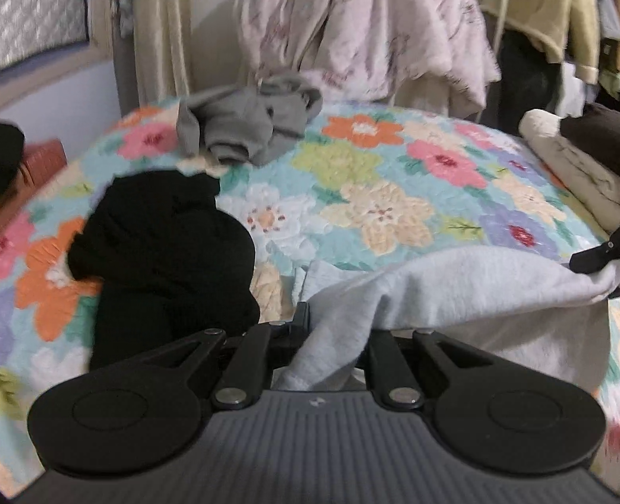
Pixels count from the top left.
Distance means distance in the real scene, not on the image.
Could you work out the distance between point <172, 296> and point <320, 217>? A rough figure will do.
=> 21 cm
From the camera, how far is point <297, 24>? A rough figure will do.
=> 71 cm
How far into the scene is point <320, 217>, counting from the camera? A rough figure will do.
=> 36 cm
